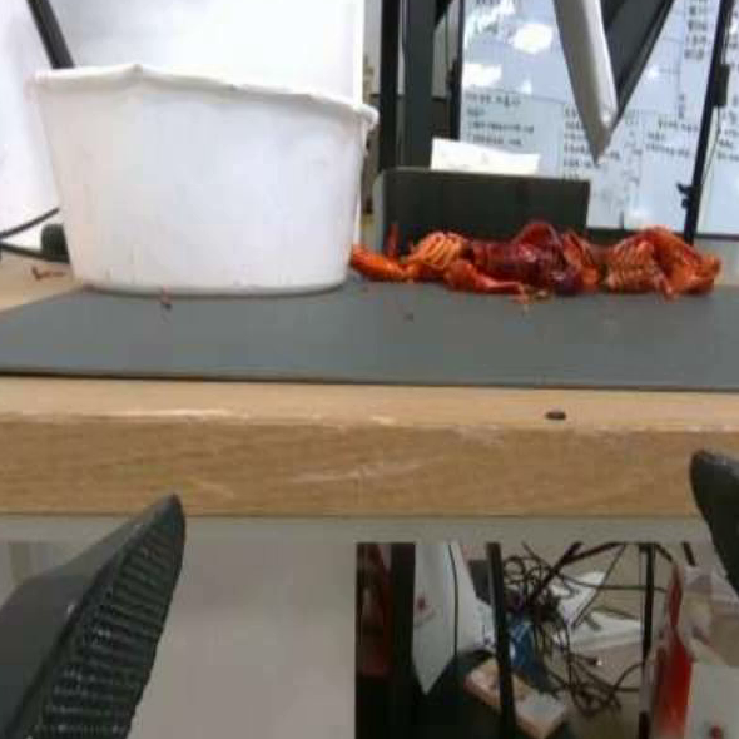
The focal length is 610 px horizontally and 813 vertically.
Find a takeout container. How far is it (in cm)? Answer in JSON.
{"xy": [206, 186], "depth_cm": 33.6}
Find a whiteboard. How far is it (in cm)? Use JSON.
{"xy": [519, 107], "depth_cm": 237.4}
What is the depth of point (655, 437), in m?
0.174
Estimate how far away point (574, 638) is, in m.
1.534
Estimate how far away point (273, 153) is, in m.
0.343
